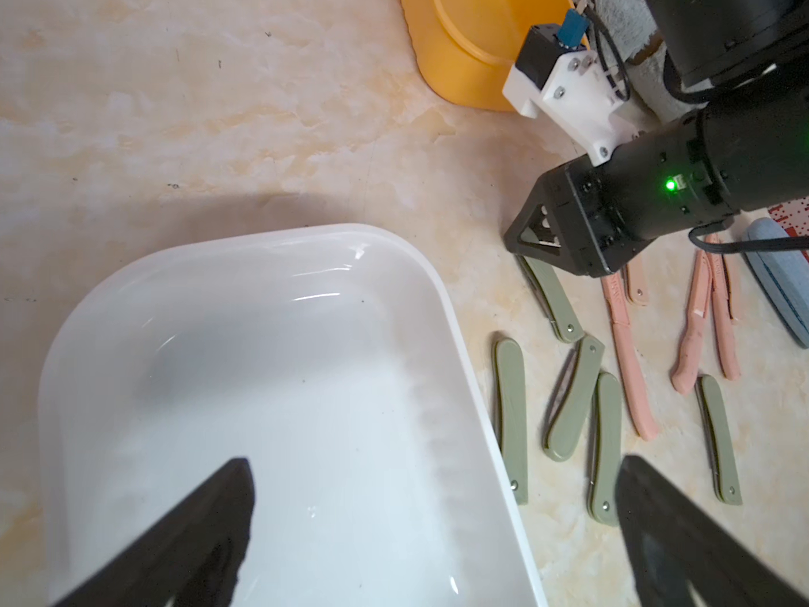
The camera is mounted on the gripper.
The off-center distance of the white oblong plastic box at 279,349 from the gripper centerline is 3.4 in to the left.
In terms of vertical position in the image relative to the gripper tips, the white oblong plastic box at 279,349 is further up.
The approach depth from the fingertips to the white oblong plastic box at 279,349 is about 4.5 in.
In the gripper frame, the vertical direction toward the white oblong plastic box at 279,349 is down.
